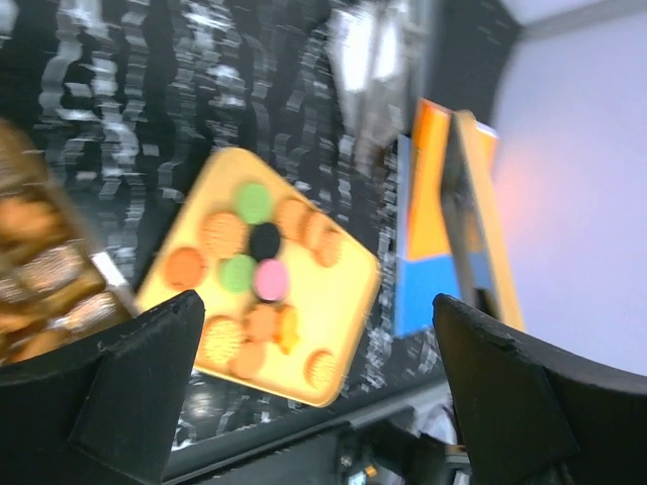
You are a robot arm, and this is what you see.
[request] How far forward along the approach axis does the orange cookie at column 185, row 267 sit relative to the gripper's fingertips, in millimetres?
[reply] The orange cookie at column 185, row 267 is 145 millimetres ahead.
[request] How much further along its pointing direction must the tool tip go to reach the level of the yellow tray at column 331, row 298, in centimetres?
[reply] 20.9 centimetres ahead.
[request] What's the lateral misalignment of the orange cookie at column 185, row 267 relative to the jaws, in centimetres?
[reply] Looks like 13.2 centimetres left.
